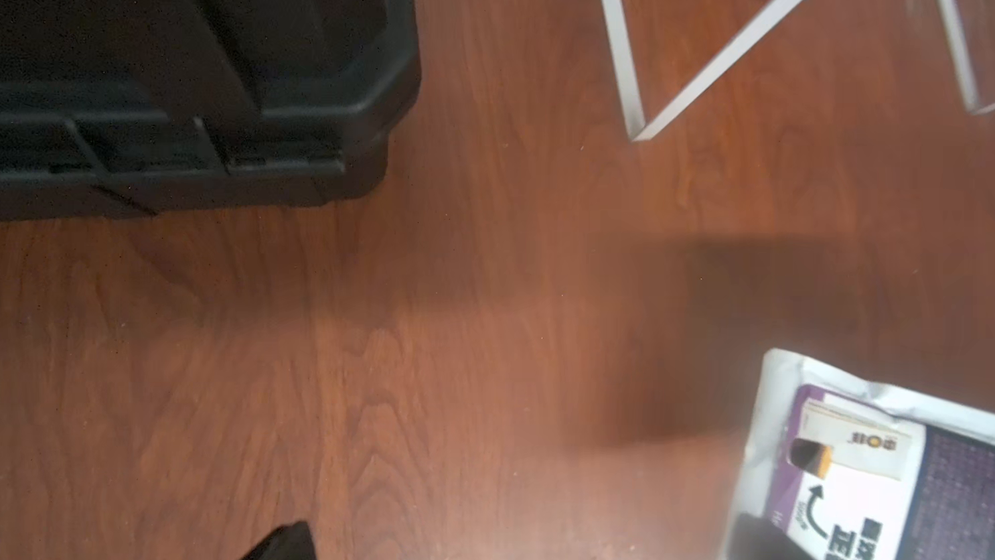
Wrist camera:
**Question:** To point the jaws dead-on at the black toolbox at (154, 30), how much should they move horizontally and vertically in the gripper's own frame? Use meters. Format: JSON Count right and up as positive.
**Answer:** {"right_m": -0.067, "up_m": 0.089}

**Question:** What's the depth to the black toolbox at (154, 30)? Use meters. Format: JSON
**Answer:** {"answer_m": 0.081}

